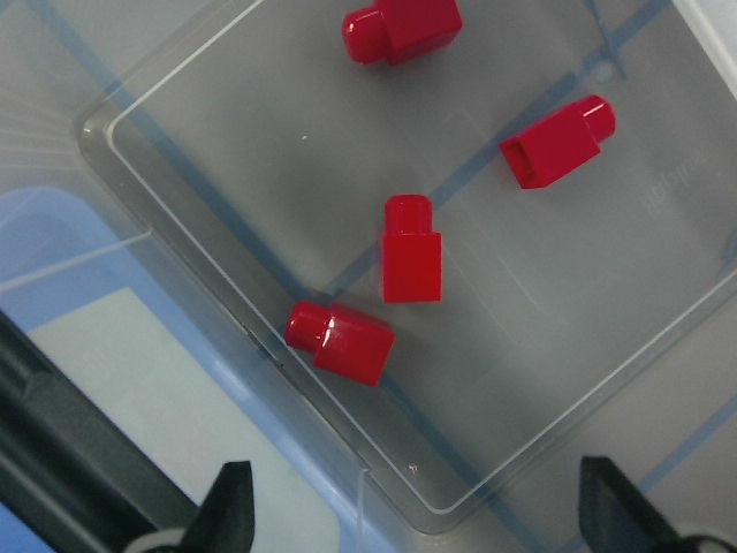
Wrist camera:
Query: Work out which of pixel (371, 364) and pixel (587, 365) is closer to the camera.
Result: Pixel (371, 364).
Query: distance from pixel (587, 365) to pixel (486, 129), in metres?
Result: 0.160 metres.
Query: What's the distance to pixel (234, 339) from the camera position, in metres?
Result: 0.300 metres.
Query: Calculate the distance from pixel (371, 364) to pixel (483, 385). Give it in metres.
Result: 0.085 metres.
Query: Between pixel (483, 385) and pixel (89, 45), which is further from where the shot was taken?
Result: Pixel (483, 385).
Query: Depth to pixel (486, 129), please. Give it in metres.
Result: 0.310 metres.
Query: Judge whether pixel (525, 219) lies more than 0.75 metres away from the camera.
Result: No.
Query: Estimate the true distance between pixel (525, 219) and pixel (89, 45). Give it in metres.
Result: 0.262 metres.
